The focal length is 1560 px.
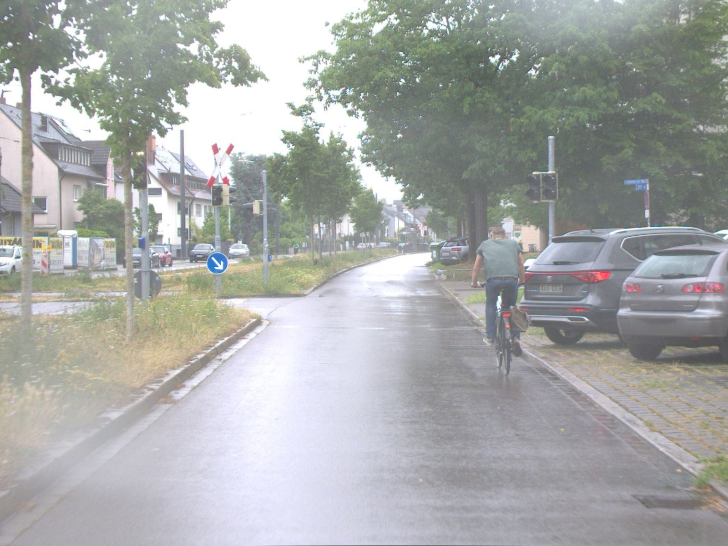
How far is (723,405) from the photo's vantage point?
14291mm

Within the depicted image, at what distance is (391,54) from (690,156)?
1157cm

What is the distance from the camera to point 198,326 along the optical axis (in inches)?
867

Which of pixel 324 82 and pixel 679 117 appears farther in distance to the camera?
pixel 324 82

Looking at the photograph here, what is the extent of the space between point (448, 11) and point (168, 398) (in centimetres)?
5412

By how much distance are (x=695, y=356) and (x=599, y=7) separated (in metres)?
38.7

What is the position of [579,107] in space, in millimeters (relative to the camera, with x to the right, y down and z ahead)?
(7731, -5915, 55871)

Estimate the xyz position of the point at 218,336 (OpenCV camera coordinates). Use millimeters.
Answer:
(-1972, 855, 21121)

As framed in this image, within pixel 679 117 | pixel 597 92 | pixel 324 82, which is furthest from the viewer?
pixel 324 82

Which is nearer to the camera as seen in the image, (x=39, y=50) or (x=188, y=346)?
(x=39, y=50)

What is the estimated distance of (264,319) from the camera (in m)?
27.6

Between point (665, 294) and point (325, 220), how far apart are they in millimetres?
51313

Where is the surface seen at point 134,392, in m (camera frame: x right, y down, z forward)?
(-2.07, 1.07, 14.12)

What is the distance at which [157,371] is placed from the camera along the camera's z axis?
15.8 metres

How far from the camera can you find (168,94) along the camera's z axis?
20077mm

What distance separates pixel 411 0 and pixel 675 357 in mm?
41561

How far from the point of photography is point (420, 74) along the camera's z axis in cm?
5954

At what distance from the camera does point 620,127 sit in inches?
2269

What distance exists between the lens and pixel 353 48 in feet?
191

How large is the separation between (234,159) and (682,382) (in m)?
27.8

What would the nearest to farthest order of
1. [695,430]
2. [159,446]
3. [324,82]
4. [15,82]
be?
[159,446], [695,430], [15,82], [324,82]

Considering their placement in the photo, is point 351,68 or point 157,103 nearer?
point 157,103

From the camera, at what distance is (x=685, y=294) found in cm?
1853
